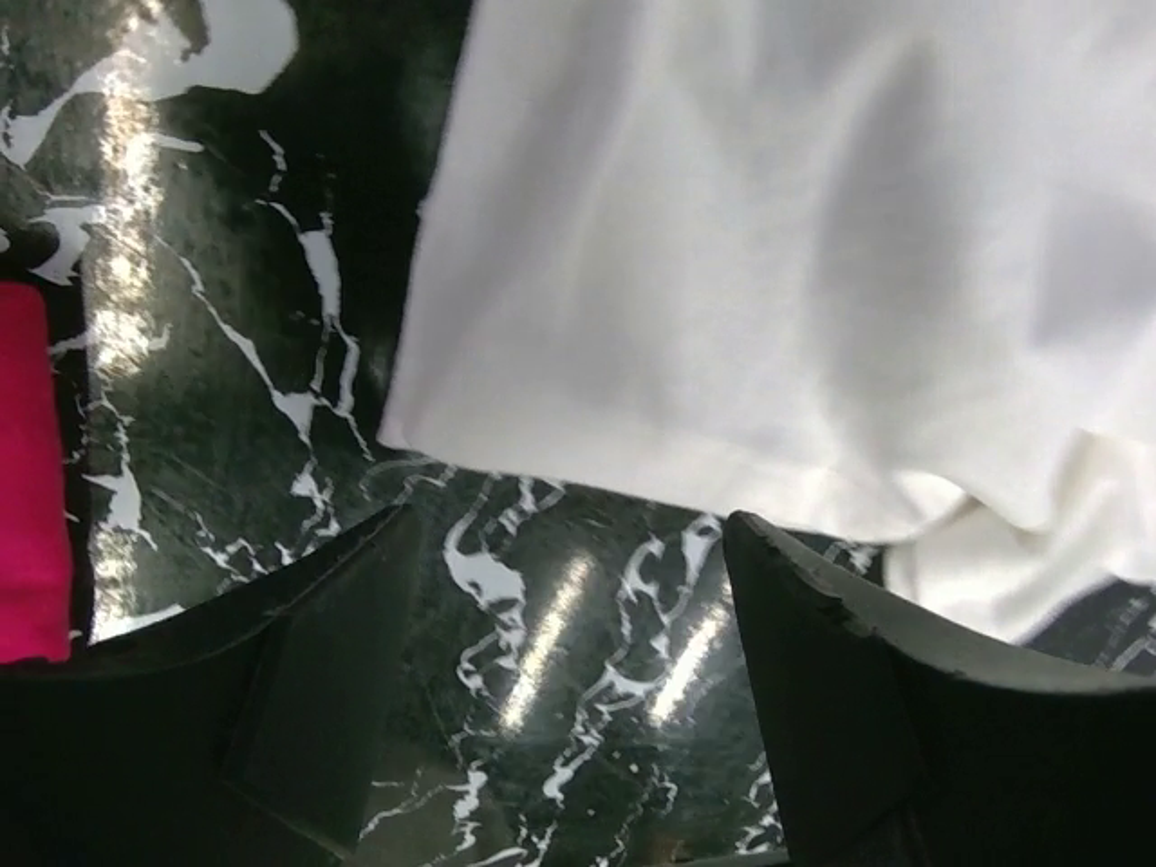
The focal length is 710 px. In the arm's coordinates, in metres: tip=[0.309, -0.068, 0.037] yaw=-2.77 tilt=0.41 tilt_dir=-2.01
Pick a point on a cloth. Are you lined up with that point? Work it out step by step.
Cloth: at (33, 533)
Spot straight below the gripper: (540, 464)
Offset right in the image ≈ -0.100 m
Offset up in the image ≈ 0.010 m (measured parallel to the ground, though from here the point appears below the landing spot)
Image right, in the arm's axes = (cos(yaw), sin(yaw)) = (cos(-2.77), sin(-2.77)) = (-0.932, -0.363)
Image up, in the arm's axes = (-sin(yaw), cos(yaw)) = (0.363, -0.932)
Move = offset right × image right + offset up × image up = -0.100 × (-0.932, -0.363) + 0.010 × (0.363, -0.932) = (0.097, 0.027) m
Goal = tip + move = (0.309, -0.068) + (0.097, 0.027) = (0.406, -0.041) m
Distance to move = √(0.097² + 0.027²) = 0.101 m
Lined up (within 0.02 m)? 0.101 ≥ 0.02, so no
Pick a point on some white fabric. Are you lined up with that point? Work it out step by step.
White fabric: at (804, 262)
Spot straight below the gripper: (540, 464)
Offset right in the image ≈ 0.055 m
Offset up in the image ≈ 0.048 m
Image right, in the arm's axes = (cos(yaw), sin(yaw)) = (cos(-2.77), sin(-2.77)) = (-0.932, -0.363)
Image up, in the arm's axes = (-sin(yaw), cos(yaw)) = (0.363, -0.932)
Move = offset right × image right + offset up × image up = 0.055 × (-0.932, -0.363) + 0.048 × (0.363, -0.932) = (-0.034, -0.065) m
Goal = tip + move = (0.309, -0.068) + (-0.034, -0.065) = (0.275, -0.133) m
Distance to move = √((-0.034)² + (-0.065)²) = 0.073 m
Lined up (within 0.02 m)? 0.073 ≥ 0.02, so no
